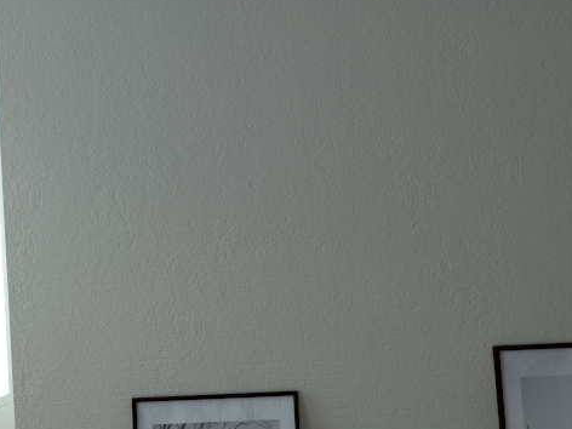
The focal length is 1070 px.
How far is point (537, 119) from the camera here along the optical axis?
4597 mm

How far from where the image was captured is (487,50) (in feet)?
15.1

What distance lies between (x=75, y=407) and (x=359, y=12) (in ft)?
6.69

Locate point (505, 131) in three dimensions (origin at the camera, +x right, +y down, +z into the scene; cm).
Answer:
(90, -34, 459)

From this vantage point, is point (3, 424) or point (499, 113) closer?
point (499, 113)

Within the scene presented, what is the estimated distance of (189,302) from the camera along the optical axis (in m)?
4.50

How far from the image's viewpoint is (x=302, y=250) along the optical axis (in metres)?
4.53

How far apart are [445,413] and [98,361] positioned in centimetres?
147

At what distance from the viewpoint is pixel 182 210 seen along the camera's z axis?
4530mm

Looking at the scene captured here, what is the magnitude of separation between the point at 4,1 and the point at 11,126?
53 centimetres

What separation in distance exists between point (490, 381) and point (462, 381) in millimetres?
114

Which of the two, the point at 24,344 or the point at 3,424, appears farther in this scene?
the point at 3,424

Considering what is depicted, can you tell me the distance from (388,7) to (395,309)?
1253 mm

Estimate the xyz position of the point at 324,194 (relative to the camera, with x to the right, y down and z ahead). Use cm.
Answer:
(16, -8, 455)

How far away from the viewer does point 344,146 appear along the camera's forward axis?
457 centimetres

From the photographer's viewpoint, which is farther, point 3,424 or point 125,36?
point 3,424

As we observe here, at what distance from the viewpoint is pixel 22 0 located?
4.57 metres

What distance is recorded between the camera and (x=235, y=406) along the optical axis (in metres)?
4.45

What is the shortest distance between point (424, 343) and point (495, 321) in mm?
302

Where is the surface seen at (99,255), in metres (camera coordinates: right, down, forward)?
(-0.79, 0.17, 4.51)

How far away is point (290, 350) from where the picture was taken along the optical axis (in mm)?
4503
